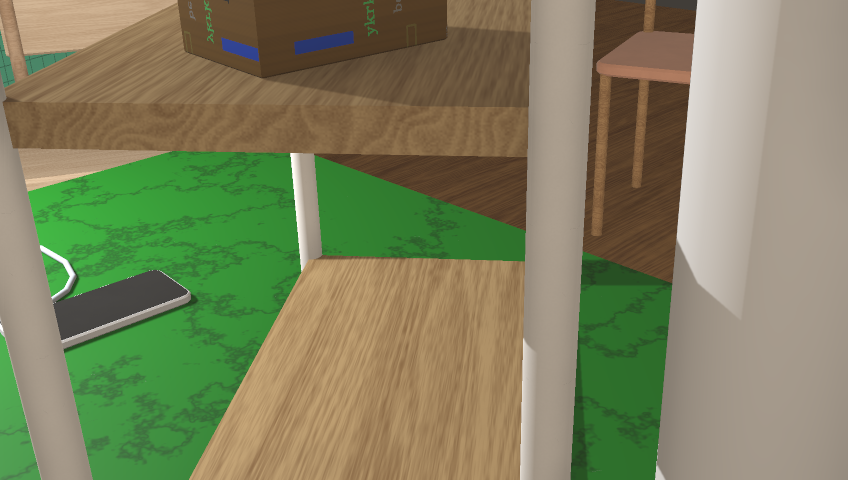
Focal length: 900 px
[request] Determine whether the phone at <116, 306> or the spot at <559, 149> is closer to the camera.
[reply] the spot at <559, 149>
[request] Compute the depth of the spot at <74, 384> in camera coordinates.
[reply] 26.9in
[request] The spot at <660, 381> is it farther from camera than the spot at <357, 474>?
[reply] yes
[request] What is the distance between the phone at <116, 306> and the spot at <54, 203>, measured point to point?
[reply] 11.9in
